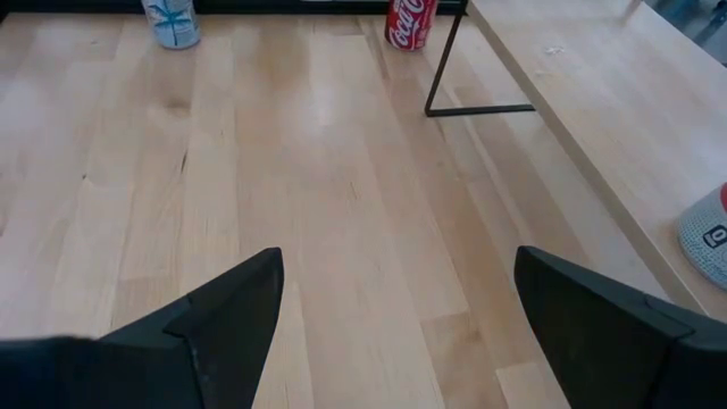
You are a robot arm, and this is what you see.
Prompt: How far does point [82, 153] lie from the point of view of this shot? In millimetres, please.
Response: 361 millimetres

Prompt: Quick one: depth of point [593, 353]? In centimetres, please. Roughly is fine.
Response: 7 centimetres

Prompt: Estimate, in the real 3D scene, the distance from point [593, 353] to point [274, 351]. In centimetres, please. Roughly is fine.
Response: 24 centimetres

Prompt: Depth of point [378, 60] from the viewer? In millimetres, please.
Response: 512 millimetres

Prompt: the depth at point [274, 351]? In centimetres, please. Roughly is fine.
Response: 27 centimetres

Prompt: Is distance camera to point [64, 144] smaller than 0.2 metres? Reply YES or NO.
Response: NO

